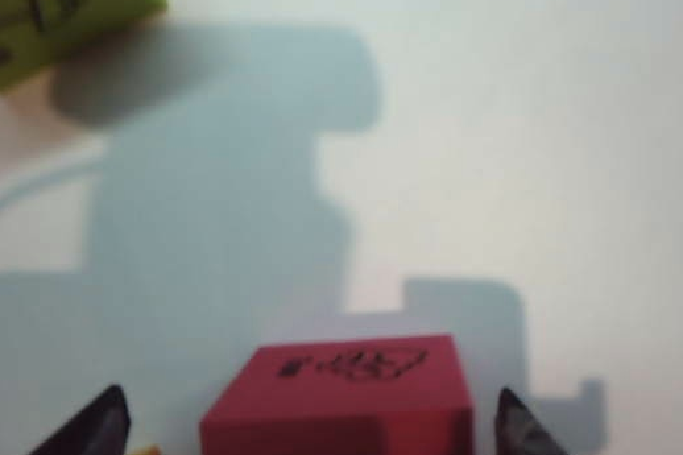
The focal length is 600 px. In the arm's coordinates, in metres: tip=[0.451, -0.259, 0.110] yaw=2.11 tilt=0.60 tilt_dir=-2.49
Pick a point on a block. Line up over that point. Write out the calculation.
Block: pixel (340, 410)
Spot straight below the gripper: (335, 363)
Gap right in the image ≈ 0.003 m
Gap up in the image ≈ -0.004 m
Image right, in the arm's axes = (cos(yaw), sin(yaw)) = (cos(2.11), sin(2.11)) = (-0.513, 0.858)
Image up, in the arm's axes = (-sin(yaw), cos(yaw)) = (-0.858, -0.513)
Move = gap right × image right + gap up × image up = 0.003 × (-0.513, 0.858) + (-0.004) × (-0.858, -0.513) = (0.002, 0.005) m
New position = tip + move = (0.451, -0.259) + (0.002, 0.005) = (0.453, -0.254) m
Distance to move = √(0.002² + 0.005²) = 0.005 m
Lined up before the move (within 0.02 m)? 0.005 < 0.02, so yes
